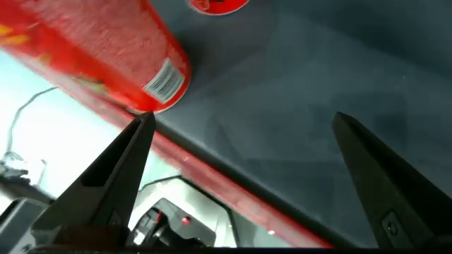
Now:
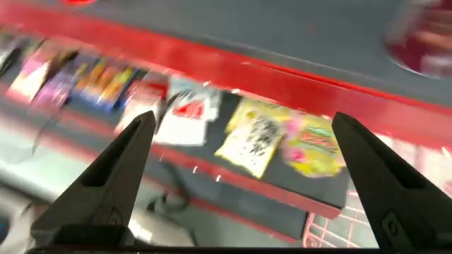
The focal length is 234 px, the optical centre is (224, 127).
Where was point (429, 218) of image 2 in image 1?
on the gripper
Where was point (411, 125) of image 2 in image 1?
out of view
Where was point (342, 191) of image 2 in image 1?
hidden
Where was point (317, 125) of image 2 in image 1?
hidden
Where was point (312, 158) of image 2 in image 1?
hidden
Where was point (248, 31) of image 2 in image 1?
hidden
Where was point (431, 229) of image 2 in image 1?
on the gripper
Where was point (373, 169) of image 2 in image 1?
on the gripper
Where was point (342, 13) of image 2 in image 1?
out of view
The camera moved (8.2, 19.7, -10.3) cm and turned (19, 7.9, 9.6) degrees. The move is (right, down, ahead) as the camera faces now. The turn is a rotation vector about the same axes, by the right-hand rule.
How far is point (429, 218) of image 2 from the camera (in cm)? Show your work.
Match in image 1: it moves with the camera, so can't triangulate
Depth by eye ≈ 6.6 cm
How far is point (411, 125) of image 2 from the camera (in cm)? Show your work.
Match in image 1: out of view, so can't triangulate
Depth by eye ≈ 21.1 cm
